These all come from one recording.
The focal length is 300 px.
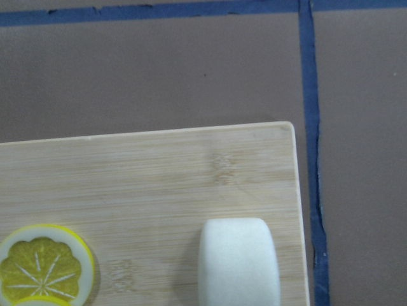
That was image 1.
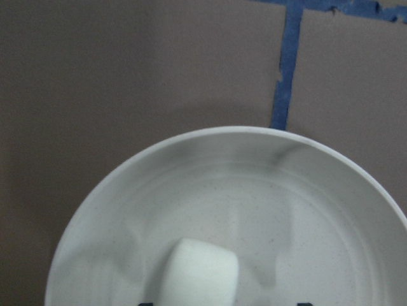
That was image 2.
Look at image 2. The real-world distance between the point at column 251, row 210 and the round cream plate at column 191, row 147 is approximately fifty-two millimetres.
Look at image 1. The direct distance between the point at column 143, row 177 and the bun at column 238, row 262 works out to seventy-three millimetres.
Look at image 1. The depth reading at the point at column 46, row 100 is one hundred eighty-six millimetres.
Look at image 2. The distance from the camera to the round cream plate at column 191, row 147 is one hundred sixty millimetres.
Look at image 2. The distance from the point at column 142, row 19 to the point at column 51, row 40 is fifty-three millimetres.
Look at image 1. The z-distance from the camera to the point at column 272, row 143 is one hundred seventy-one millimetres.
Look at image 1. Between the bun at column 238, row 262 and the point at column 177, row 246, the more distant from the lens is the point at column 177, row 246.
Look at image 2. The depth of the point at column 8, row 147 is one hundred seventy millimetres.
